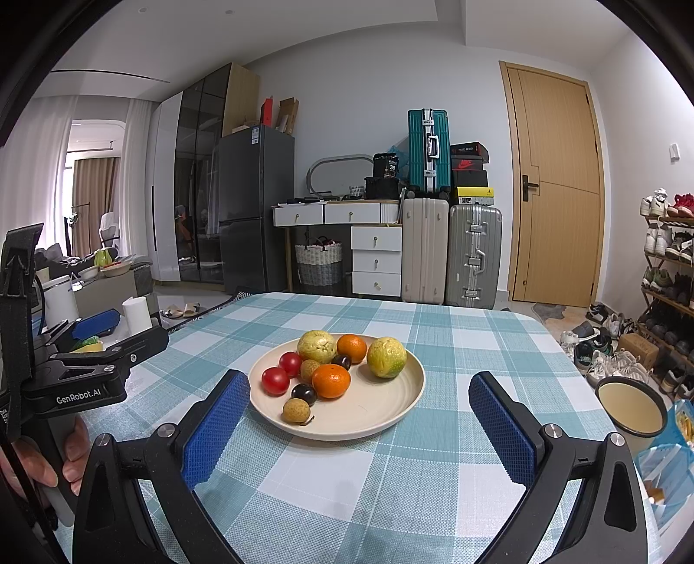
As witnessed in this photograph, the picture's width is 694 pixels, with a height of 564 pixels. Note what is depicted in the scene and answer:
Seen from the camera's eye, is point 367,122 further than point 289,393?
Yes

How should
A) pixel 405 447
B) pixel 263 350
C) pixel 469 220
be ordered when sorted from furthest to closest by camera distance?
pixel 469 220, pixel 263 350, pixel 405 447

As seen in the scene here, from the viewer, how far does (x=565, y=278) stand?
6.787 feet

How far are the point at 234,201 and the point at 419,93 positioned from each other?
196.7cm

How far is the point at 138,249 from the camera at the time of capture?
8.285 feet

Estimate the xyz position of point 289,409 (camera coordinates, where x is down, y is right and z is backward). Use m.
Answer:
(0.107, -0.069, -0.239)

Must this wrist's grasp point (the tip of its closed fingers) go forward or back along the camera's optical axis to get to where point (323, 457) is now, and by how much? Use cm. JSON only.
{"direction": "forward", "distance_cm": 7.5}

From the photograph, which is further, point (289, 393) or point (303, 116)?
point (303, 116)

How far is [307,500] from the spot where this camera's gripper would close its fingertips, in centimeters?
12.9

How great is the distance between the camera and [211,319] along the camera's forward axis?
50.3cm

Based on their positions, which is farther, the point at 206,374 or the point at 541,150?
the point at 541,150

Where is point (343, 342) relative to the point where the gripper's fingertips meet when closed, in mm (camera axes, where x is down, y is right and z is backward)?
(18, -22, -217)

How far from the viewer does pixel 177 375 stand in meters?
0.31

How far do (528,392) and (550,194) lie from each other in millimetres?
2519

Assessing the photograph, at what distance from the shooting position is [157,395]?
0.26 m

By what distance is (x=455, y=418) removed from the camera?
249 millimetres

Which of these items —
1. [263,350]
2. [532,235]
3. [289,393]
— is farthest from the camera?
[532,235]

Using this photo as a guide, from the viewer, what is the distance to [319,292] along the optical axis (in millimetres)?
2000

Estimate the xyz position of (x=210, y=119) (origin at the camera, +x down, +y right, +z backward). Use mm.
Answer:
(-1898, -1574, -1995)

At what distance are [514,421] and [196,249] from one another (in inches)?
123.48

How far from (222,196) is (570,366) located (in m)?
2.59

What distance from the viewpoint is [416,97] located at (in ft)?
6.24

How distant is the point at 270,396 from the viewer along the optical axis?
0.28 m

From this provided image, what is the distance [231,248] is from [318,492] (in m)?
2.37

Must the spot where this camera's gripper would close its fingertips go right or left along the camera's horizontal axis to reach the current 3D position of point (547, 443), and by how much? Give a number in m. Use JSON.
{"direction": "right", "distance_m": 0.056}

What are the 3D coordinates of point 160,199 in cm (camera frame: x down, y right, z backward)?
(-123.9, -245.0, -242.1)

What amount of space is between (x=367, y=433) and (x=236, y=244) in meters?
2.30
